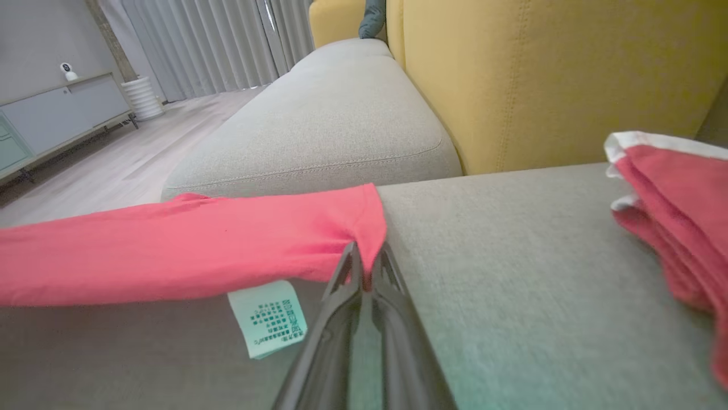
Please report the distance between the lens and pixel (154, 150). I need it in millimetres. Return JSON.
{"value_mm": 1912}
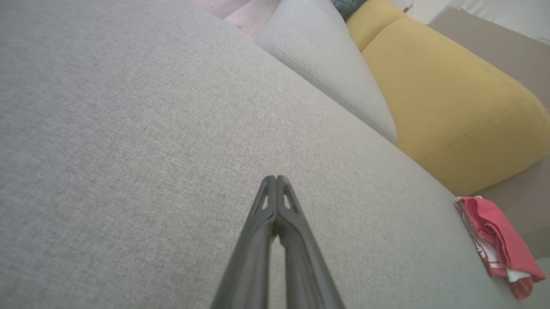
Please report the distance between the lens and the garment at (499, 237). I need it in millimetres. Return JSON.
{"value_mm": 367}
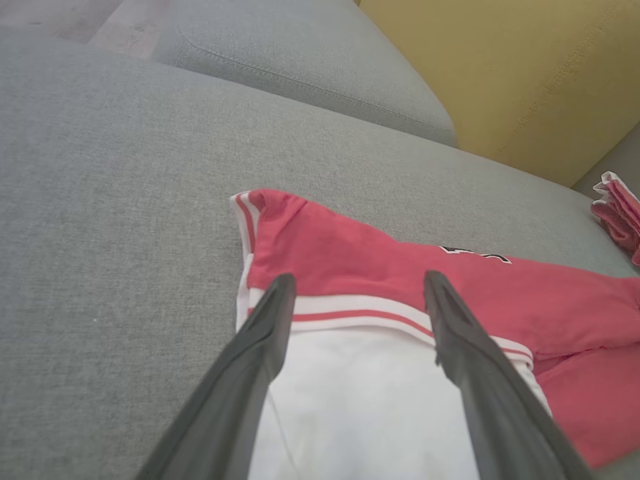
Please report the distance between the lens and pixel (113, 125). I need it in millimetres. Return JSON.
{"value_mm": 229}
